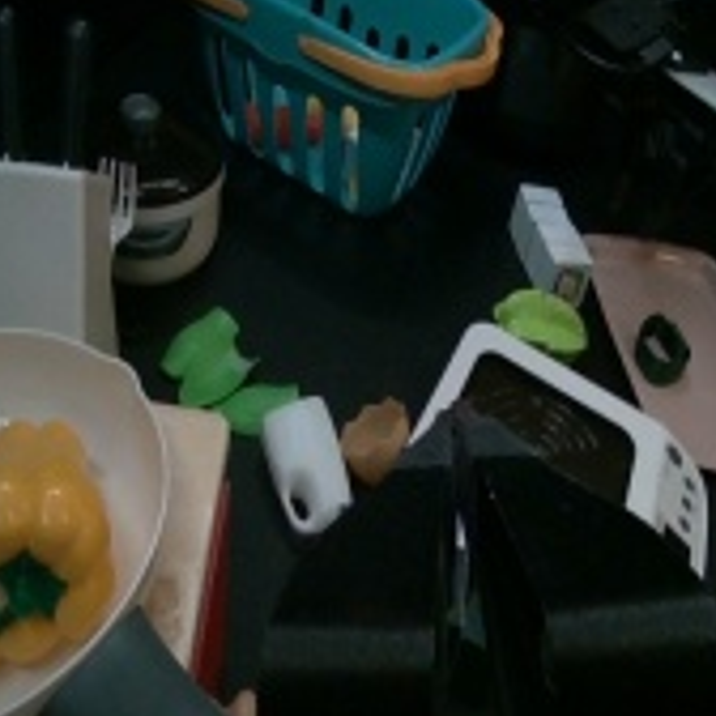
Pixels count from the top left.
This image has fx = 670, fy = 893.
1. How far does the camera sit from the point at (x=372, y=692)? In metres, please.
The depth is 0.07 metres.
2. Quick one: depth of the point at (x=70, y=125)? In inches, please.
The camera is 8 inches from the point at (x=70, y=125).
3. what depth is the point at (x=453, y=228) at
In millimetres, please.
Approximately 321 millimetres.
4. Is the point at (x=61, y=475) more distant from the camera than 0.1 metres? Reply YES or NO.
YES
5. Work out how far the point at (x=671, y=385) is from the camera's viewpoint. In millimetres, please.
Its depth is about 277 millimetres.
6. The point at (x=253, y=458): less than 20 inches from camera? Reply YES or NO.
YES
